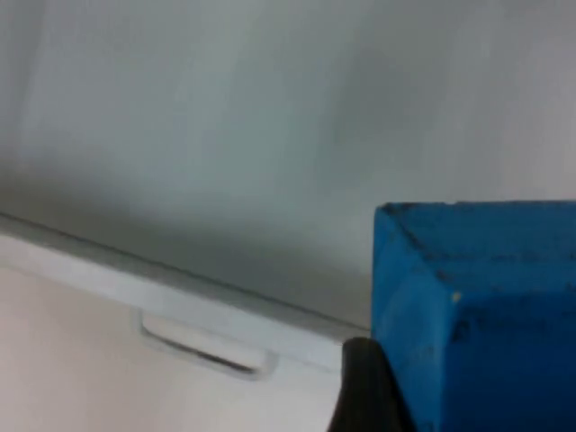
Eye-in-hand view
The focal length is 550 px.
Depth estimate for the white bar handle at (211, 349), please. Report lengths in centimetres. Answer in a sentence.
Relative to the camera, the white bar handle at (211, 349) sits at a depth of 27 centimetres.

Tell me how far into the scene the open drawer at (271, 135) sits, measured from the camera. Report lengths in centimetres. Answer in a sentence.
From where the picture was taken, the open drawer at (271, 135) is about 27 centimetres away.

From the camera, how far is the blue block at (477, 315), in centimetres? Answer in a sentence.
The blue block at (477, 315) appears at a camera distance of 7 centimetres.

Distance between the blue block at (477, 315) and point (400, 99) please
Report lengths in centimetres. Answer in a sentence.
In the real scene, the blue block at (477, 315) and point (400, 99) are separated by 21 centimetres, point to point.

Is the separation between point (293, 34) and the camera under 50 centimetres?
yep

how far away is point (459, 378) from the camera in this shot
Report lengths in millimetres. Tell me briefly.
In camera coordinates, point (459, 378) has a depth of 74 millimetres.

